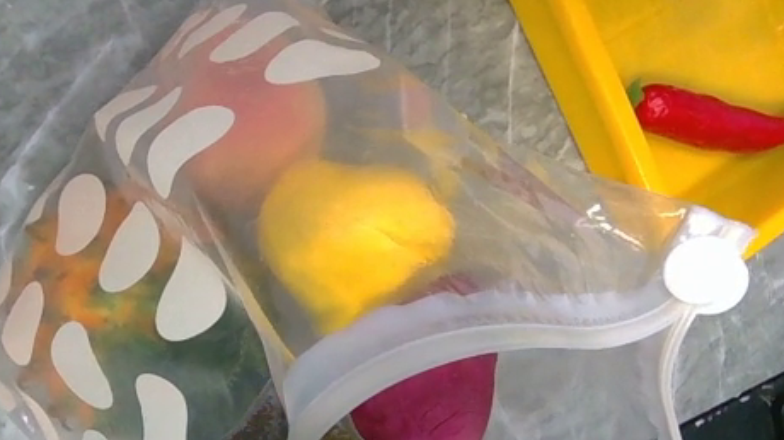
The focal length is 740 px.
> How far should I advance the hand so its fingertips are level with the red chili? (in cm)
26.3 cm
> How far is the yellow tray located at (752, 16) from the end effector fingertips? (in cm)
44.1 cm
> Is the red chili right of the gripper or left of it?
right
